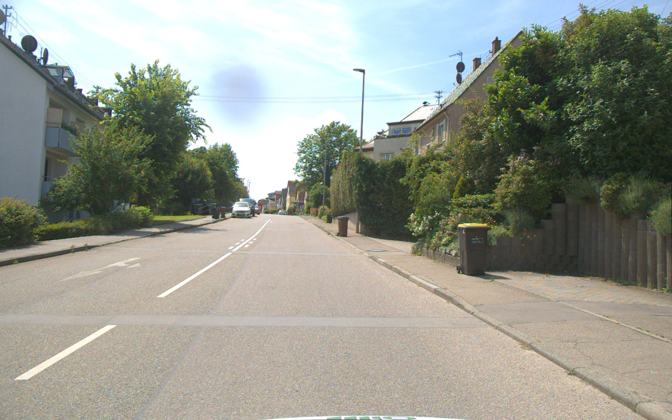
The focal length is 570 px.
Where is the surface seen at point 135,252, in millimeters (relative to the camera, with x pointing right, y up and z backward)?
(-6293, -1339, -17242)

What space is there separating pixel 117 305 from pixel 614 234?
1010 cm

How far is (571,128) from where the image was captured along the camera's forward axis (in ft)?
43.4

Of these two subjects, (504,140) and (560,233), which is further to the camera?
(504,140)

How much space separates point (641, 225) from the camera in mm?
11354

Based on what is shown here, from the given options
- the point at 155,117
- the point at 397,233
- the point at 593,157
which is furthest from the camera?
the point at 155,117

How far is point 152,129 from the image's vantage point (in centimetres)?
3249

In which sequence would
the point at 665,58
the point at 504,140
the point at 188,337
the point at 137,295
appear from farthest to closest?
the point at 504,140, the point at 665,58, the point at 137,295, the point at 188,337

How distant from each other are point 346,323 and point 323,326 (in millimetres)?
510

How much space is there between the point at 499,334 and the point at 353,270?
725 cm

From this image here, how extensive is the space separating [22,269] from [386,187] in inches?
770

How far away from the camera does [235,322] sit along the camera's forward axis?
748 centimetres

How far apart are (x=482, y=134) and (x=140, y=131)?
22309mm

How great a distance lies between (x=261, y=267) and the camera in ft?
46.3

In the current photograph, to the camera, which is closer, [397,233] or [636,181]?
[636,181]

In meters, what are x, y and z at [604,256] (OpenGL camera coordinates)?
(5.88, -1.06, -12.63)

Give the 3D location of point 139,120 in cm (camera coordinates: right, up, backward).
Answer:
(-1125, 458, -3154)

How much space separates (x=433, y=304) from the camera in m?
9.19

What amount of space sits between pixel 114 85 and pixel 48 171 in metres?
6.31

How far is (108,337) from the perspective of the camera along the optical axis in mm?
6635

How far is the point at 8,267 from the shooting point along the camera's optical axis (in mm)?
12936

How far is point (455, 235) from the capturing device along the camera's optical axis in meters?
15.3

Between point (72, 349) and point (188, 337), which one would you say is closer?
point (72, 349)
